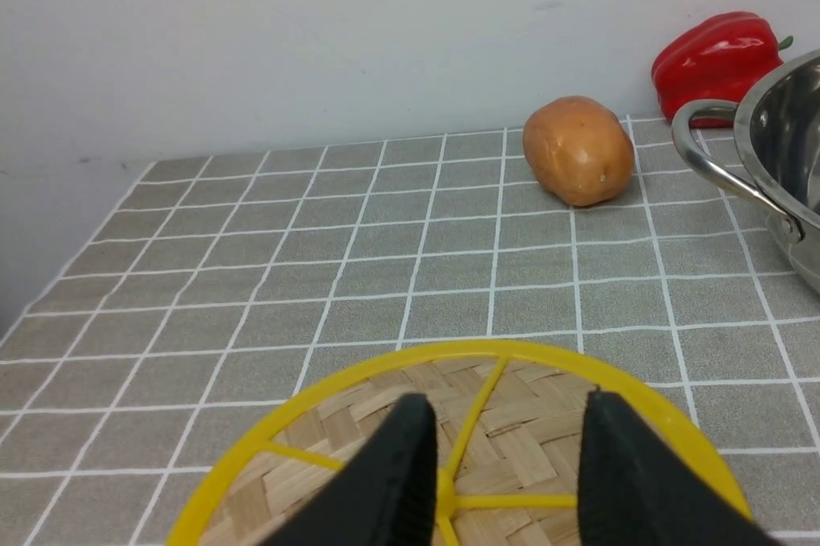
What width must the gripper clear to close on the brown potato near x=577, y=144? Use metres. Roughly 0.060 m
